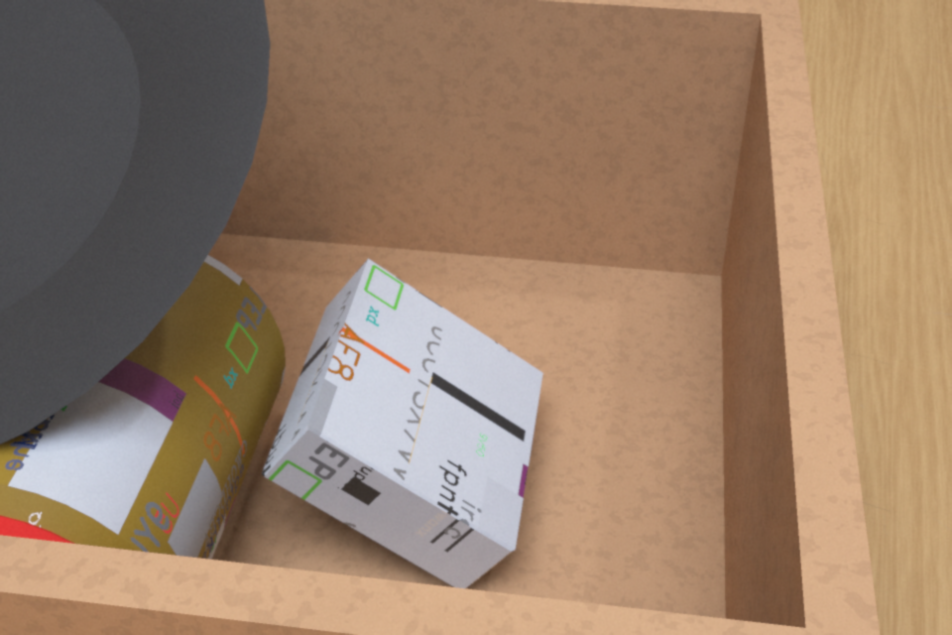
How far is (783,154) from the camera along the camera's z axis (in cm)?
37.5

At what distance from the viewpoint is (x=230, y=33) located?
35.0 centimetres

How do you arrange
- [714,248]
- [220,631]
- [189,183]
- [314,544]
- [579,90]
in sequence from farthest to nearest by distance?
1. [714,248]
2. [579,90]
3. [314,544]
4. [189,183]
5. [220,631]

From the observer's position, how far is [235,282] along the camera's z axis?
39.8cm

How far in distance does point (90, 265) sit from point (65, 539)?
0.075m

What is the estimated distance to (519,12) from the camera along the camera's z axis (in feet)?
1.521

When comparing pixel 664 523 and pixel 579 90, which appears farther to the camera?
pixel 579 90

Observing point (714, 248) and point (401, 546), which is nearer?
point (401, 546)

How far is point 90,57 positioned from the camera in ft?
1.223

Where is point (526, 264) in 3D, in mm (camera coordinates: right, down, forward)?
(21, -22, 530)

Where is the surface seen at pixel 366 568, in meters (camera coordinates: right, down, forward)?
(-0.035, 0.080, 0.401)

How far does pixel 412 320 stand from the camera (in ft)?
1.362

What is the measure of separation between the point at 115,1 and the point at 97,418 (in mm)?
128

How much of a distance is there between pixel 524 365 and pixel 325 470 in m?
0.096

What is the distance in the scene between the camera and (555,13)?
18.18 inches

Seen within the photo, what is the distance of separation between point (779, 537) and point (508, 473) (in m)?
0.127

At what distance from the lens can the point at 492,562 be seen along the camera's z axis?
0.382 metres
